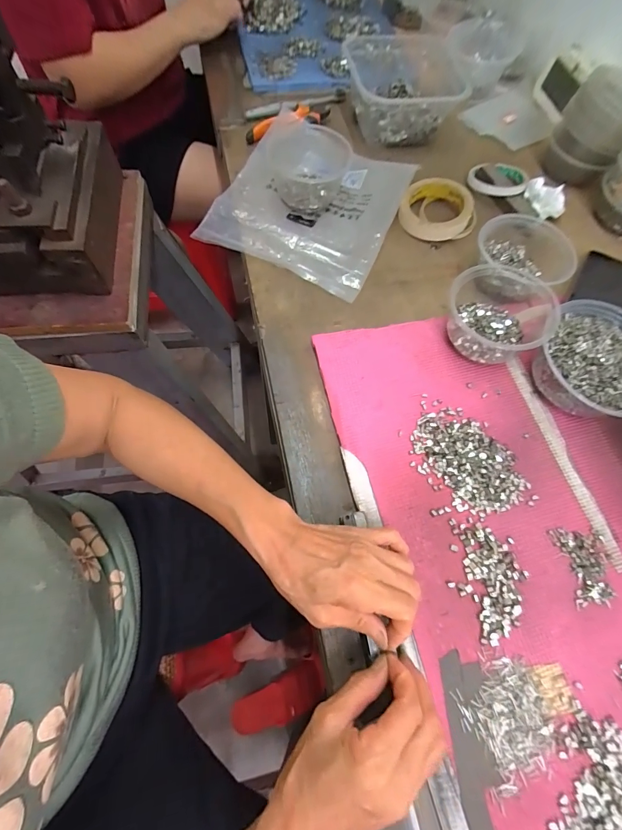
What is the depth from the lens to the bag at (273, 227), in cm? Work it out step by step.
Edge pixels: (214, 201), (372, 268)
Real size across the line of sight ≈ 23.9 cm
Size in pixels = √((372 − 214)² + (268 − 201)²) = 172 px
Focal length ≈ 360 px
Depth = focal length × real size ÷ size in pixels = 360 × 23.9 ÷ 172 = 50.0 cm
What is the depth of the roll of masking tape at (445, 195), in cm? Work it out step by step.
Edge pixels: (397, 215), (475, 215)
Real size across the line of sight ≈ 11.2 cm
Size in pixels = 475 − 397 = 78 px
Depth = focal length × real size ÷ size in pixels = 360 × 11.2 ÷ 78 = 51.7 cm
